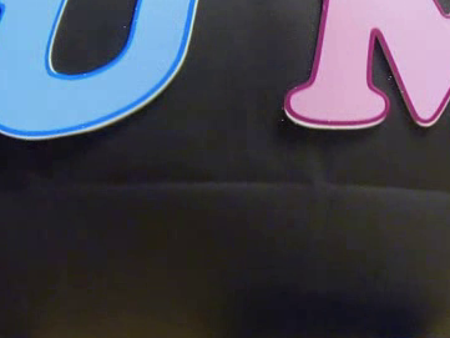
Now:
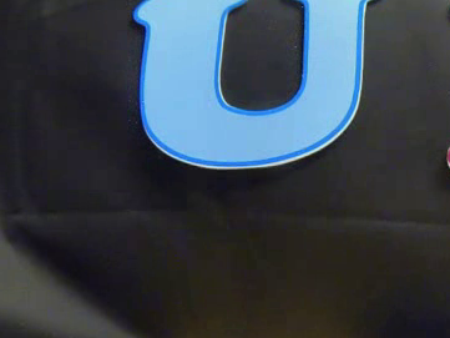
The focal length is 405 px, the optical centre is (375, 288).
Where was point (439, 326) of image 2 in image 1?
[295, 306]
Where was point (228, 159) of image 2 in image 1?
[51, 127]
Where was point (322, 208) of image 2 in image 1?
[147, 175]
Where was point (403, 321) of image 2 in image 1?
[252, 302]
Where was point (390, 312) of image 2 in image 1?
[236, 292]
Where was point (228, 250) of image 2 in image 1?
[59, 231]
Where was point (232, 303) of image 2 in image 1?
[70, 293]
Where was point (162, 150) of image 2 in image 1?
out of view
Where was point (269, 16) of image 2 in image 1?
out of view
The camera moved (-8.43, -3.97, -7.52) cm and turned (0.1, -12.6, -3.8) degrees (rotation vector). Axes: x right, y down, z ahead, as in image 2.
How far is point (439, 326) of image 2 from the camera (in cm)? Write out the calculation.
In image 1: (295, 306)
Lens distortion: too large to triangulate
Depth ≈ 59.2 cm
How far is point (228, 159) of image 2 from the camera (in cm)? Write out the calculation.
In image 1: (51, 127)
Lens distortion: too large to triangulate
Depth ≈ 44.2 cm
